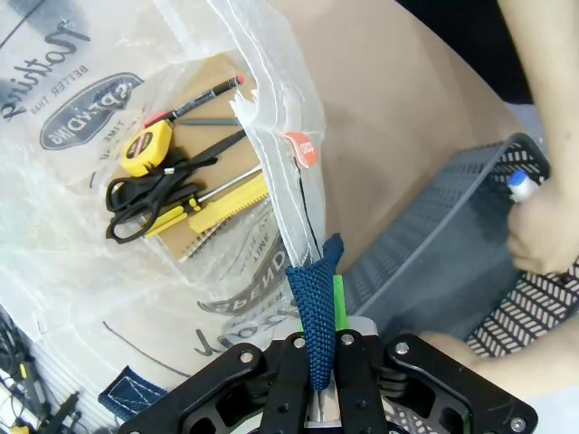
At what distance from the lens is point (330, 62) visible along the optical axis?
1.132ft

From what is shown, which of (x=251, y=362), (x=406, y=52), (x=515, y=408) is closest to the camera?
(x=515, y=408)

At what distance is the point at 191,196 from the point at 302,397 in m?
0.266

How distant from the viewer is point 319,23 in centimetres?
33.8

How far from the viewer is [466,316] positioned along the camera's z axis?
38.4 cm

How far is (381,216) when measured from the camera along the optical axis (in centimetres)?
36.5

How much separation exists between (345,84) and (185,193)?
0.212 m

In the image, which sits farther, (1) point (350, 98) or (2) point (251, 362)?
(1) point (350, 98)

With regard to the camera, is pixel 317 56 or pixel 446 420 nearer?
pixel 446 420

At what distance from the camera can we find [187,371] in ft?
1.245

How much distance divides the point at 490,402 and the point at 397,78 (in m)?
0.361

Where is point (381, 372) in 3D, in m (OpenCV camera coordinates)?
(0.027, 0.046, 0.093)

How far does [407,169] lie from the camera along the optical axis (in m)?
0.359

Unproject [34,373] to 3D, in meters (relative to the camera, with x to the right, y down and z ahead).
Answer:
(-0.440, 0.255, 0.386)

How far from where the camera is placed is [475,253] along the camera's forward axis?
0.372 m

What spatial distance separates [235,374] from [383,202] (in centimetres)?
30.6

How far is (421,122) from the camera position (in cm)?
35.2
